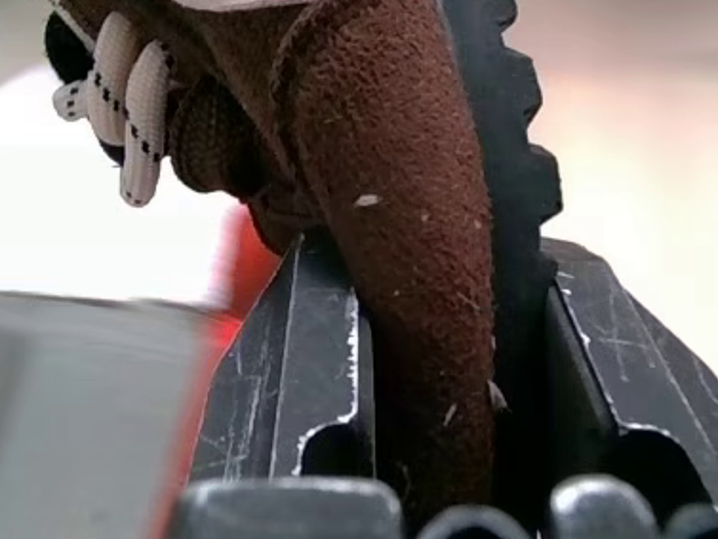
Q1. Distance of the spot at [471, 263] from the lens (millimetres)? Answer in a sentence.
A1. The spot at [471, 263] lies at roughly 67 millimeters from the camera.

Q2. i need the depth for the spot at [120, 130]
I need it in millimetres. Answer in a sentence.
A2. The distance from the camera to the spot at [120, 130] comes out to 103 millimeters.

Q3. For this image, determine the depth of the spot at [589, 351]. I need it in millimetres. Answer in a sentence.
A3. The spot at [589, 351] is at a depth of 66 millimeters.

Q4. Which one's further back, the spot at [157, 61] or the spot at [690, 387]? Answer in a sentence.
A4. Given the spot at [157, 61] and the spot at [690, 387], the farther one from the lens is the spot at [157, 61].

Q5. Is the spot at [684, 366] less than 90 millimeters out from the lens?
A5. Yes.

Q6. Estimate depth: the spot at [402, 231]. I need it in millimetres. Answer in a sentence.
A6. Measured from the camera, the spot at [402, 231] is 66 millimeters away.

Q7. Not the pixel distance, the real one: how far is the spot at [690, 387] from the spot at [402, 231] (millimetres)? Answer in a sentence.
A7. From the spot at [690, 387] to the spot at [402, 231] it is 28 millimeters.

